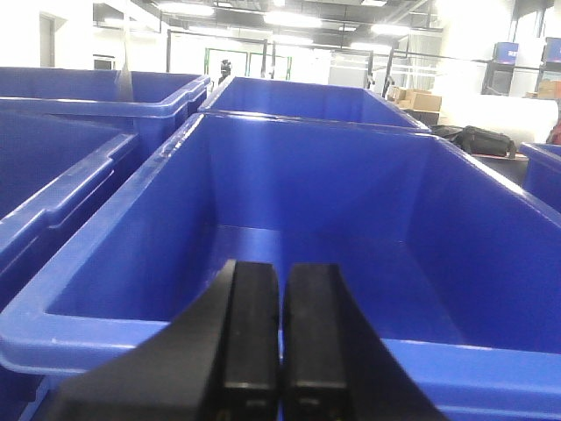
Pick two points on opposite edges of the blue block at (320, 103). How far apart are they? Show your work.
True span ≈ 33.9 cm
Endpoints: (212, 93), (403, 112)
Span in pixels = √((403 − 212)² + (112 − 93)²) = 192 px
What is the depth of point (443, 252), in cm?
52.8
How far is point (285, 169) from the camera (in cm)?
62.3
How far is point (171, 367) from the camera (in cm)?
6.8
